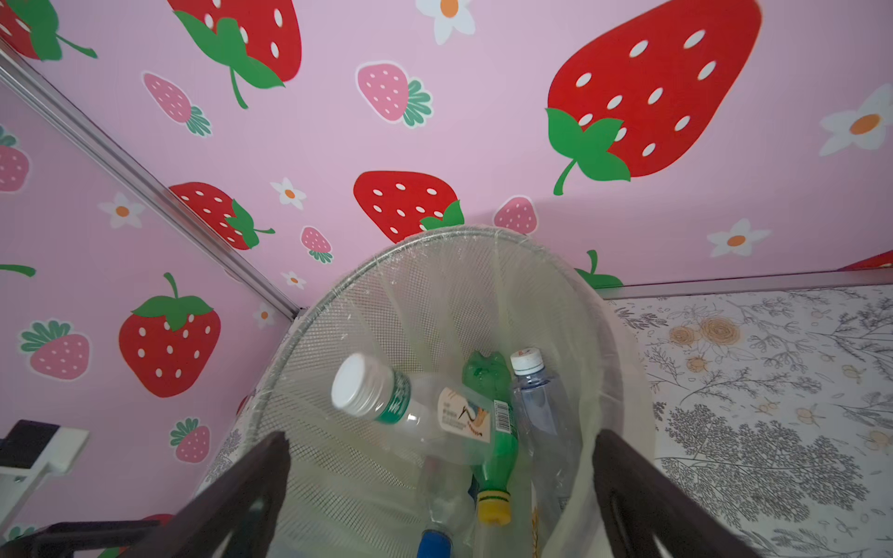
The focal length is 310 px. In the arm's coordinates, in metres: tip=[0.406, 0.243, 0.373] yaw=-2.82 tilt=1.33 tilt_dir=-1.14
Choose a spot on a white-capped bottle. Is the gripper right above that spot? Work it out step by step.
White-capped bottle: at (386, 401)
Spot straight below the gripper: below the image
Gap right in the image ≈ -0.089 m
Gap up in the image ≈ 0.083 m
Image right, in the arm's axes = (cos(yaw), sin(yaw)) = (cos(-2.82), sin(-2.82)) = (-0.949, -0.316)
Image up, in the arm's axes = (-sin(yaw), cos(yaw)) = (0.316, -0.949)
Move = gap right × image right + gap up × image up = -0.089 × (-0.949, -0.316) + 0.083 × (0.316, -0.949) = (0.111, -0.051) m
Goal = tip + move = (0.406, 0.243) + (0.111, -0.051) = (0.517, 0.192) m
Distance to move = √(0.111² + (-0.051)²) = 0.122 m
Lined up (within 0.02 m)? 0.122 ≥ 0.02, so no
